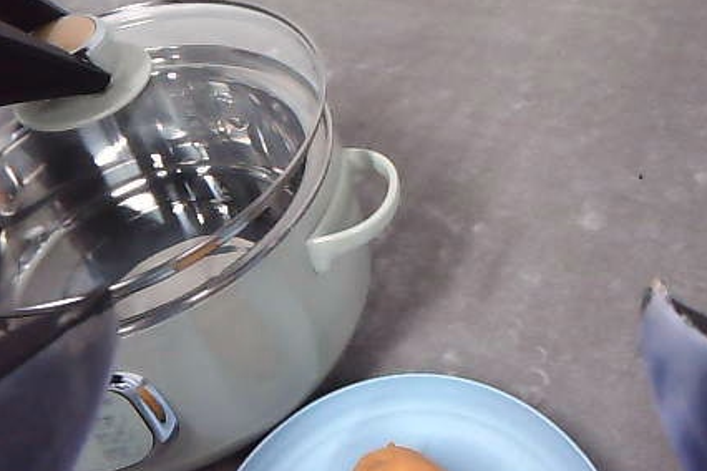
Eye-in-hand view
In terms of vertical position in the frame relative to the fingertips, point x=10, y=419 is further down.
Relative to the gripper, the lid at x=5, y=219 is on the left.
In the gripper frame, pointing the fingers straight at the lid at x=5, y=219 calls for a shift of 23.1 cm left and 12.8 cm down.
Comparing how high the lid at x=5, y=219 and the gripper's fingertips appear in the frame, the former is higher.
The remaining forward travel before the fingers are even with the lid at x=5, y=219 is 30.4 cm.
